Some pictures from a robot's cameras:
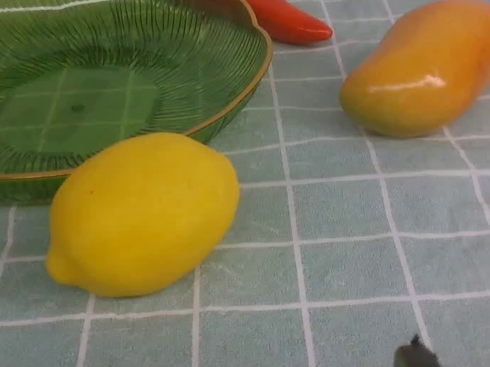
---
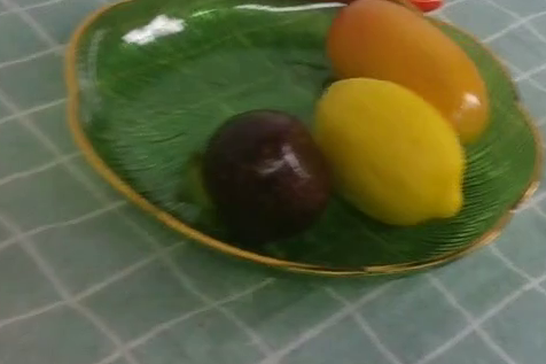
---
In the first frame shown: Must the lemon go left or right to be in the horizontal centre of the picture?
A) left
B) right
B
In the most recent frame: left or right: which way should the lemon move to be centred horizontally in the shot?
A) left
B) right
A
